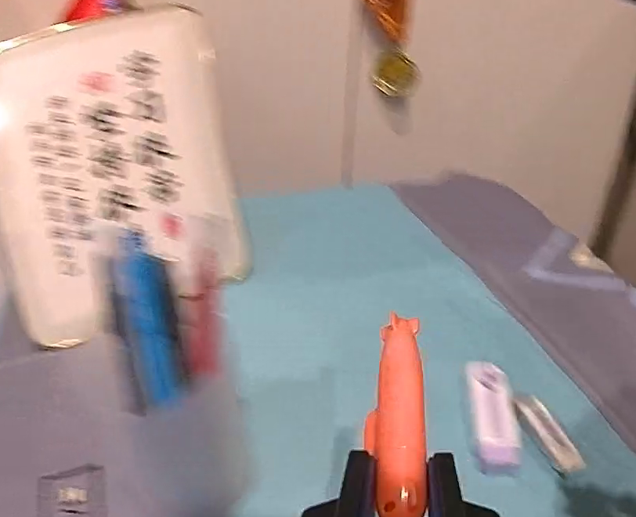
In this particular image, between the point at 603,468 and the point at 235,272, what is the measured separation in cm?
30.9

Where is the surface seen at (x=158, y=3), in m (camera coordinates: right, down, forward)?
(-0.220, -0.339, 0.545)

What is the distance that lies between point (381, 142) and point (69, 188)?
0.497 m

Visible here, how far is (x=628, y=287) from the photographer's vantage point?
39.1 cm

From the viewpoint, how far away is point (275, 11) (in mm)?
589

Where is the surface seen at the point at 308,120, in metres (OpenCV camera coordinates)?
(-0.018, -0.202, 0.682)

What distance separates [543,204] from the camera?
2.743 ft

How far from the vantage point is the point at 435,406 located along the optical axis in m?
0.278

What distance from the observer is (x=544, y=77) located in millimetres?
699

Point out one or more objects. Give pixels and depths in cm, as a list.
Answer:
- orange pen (401, 415): 12.1 cm

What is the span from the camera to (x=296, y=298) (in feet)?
1.229

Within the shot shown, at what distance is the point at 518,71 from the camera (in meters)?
0.688

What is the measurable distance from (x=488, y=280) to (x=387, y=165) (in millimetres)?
387

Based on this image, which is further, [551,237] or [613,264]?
[613,264]

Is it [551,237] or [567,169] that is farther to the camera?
[567,169]

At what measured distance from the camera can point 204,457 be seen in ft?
0.630

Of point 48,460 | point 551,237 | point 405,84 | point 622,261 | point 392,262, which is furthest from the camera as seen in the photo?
point 622,261

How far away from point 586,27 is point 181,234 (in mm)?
718
